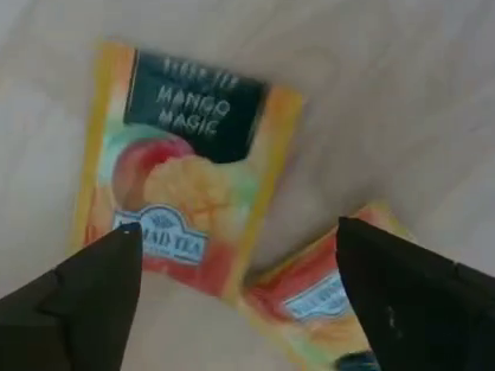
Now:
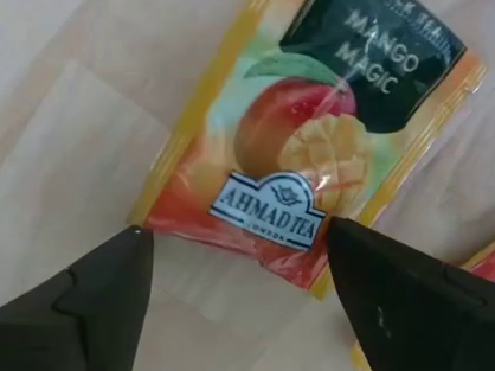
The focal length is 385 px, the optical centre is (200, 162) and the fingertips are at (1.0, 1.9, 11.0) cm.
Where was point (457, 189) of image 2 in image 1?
[321, 178]
